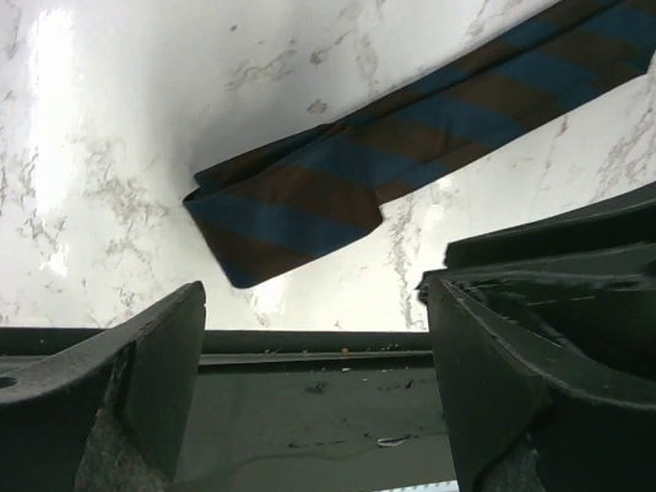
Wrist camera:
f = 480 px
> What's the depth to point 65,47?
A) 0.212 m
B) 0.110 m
A
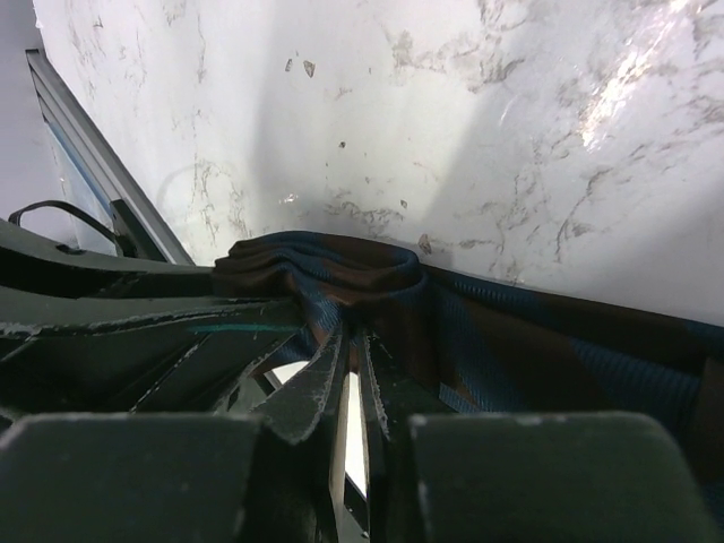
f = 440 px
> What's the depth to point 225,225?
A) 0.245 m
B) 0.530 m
A
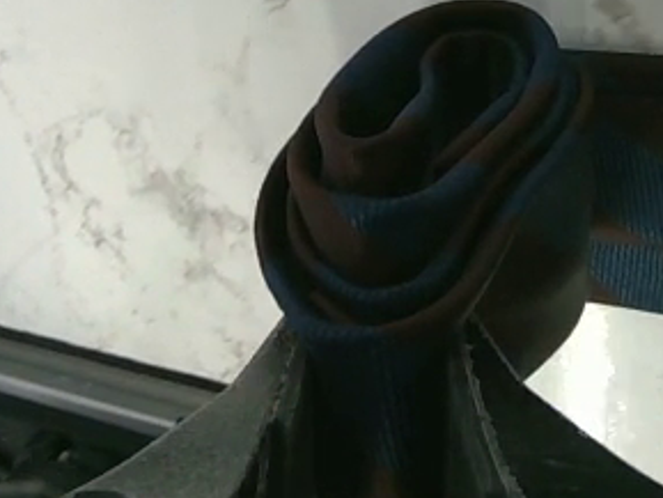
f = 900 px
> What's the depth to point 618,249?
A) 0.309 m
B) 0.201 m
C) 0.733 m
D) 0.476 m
B
